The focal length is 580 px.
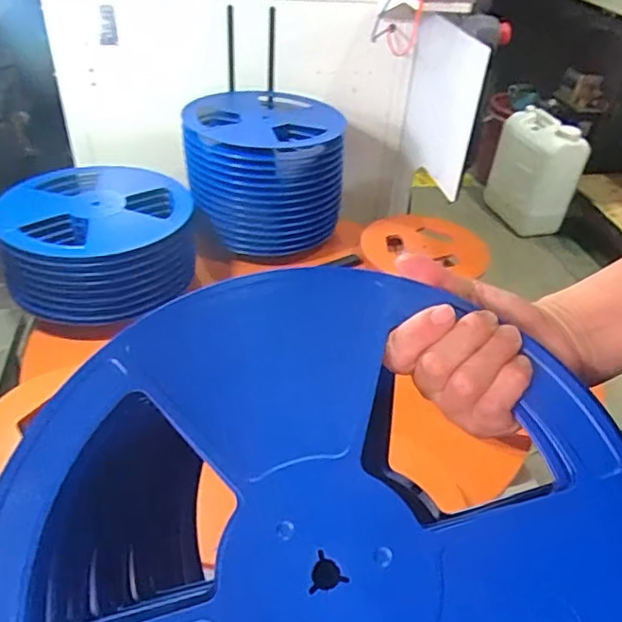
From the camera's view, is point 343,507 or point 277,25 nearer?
point 343,507

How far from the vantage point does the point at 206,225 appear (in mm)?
1041

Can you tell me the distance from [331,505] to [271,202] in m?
0.85

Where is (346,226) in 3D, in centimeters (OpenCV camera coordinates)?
(7.5, -17.7, 120.5)

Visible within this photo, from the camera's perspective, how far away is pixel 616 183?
2.30 metres

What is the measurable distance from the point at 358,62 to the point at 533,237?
129.3cm

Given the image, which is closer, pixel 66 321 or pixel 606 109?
pixel 66 321

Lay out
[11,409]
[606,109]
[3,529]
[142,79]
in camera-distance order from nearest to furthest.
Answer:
[3,529] < [11,409] < [142,79] < [606,109]

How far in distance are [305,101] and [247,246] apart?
0.34 meters

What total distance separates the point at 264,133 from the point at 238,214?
153mm

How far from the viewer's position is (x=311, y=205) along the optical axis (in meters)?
1.12

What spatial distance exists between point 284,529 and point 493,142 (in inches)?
96.16

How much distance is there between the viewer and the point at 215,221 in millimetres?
1046

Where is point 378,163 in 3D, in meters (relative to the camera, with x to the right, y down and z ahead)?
(0.172, -0.376, 1.478)

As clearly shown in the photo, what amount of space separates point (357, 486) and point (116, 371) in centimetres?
13.9

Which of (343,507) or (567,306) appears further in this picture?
(567,306)

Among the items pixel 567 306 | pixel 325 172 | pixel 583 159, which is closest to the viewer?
pixel 567 306

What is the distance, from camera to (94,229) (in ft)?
2.96

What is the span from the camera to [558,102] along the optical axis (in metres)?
2.44

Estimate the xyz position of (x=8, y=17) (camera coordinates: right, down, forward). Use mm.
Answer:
(-630, -611, 1226)

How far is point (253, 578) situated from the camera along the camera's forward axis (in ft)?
0.88

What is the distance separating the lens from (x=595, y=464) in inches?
11.25

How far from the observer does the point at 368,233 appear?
1.22 m
